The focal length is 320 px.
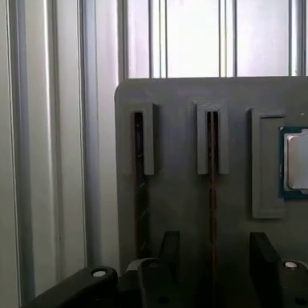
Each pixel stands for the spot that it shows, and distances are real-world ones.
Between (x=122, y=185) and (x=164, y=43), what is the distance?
82mm

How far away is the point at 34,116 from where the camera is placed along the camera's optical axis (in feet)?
0.616

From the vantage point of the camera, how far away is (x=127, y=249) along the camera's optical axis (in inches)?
7.25

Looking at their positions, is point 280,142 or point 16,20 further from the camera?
point 16,20

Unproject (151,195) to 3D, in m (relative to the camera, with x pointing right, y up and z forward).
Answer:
(-0.001, -0.023, 0.175)

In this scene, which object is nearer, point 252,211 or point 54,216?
point 252,211

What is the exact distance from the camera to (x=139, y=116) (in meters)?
0.153

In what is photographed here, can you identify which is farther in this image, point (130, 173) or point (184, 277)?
point (184, 277)

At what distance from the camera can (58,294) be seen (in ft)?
0.316

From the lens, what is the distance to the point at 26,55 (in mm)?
186

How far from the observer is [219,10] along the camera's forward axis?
6.72 inches

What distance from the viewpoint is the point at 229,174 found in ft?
0.555

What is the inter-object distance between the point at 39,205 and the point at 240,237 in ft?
0.379

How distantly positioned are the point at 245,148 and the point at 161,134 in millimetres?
46

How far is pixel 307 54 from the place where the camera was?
6.52 inches

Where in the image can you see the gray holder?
(177, 95)

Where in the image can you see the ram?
(212, 180)

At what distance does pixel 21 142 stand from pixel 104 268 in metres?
0.108

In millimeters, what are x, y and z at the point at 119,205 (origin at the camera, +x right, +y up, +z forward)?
(-19, -29, 183)
